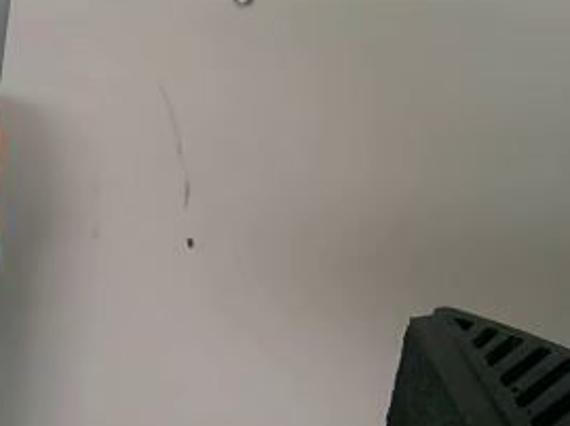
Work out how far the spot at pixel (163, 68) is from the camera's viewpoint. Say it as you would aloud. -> fifty-seven centimetres
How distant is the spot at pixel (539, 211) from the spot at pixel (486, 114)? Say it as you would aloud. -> eight centimetres
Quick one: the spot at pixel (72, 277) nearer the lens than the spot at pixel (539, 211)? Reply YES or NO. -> YES
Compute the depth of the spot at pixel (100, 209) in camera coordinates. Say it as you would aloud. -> fifty-one centimetres
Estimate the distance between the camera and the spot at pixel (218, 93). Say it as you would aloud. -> fifty-seven centimetres
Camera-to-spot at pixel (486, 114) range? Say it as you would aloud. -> fifty-nine centimetres
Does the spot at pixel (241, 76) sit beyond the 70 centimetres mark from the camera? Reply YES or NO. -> NO
